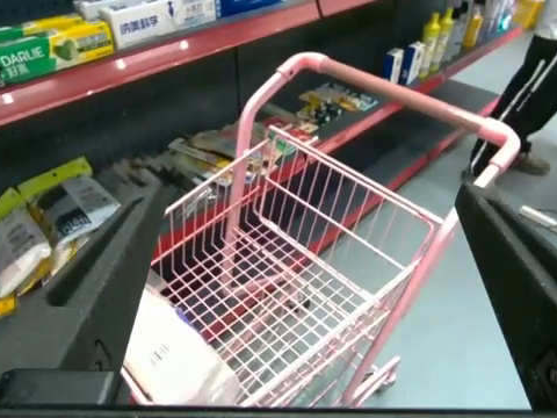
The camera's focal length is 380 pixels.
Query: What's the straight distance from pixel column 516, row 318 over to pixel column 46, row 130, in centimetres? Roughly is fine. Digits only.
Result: 99
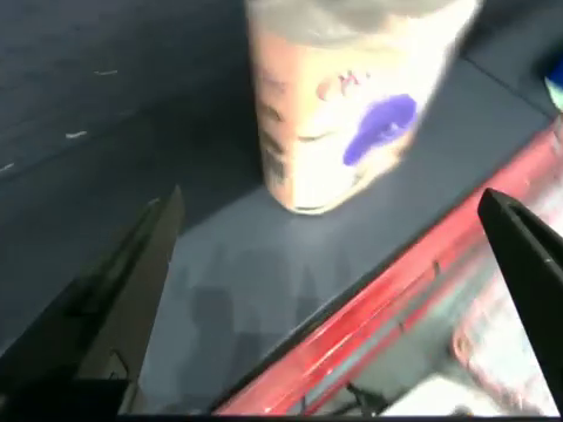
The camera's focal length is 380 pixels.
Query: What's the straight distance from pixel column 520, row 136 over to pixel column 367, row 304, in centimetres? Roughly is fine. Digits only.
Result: 27
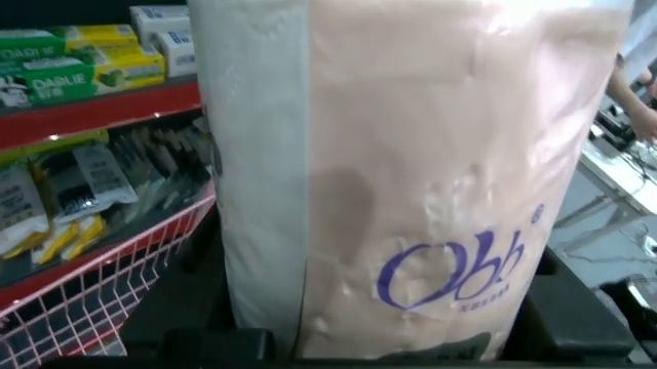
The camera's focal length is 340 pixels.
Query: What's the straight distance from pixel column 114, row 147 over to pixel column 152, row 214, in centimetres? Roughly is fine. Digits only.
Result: 19
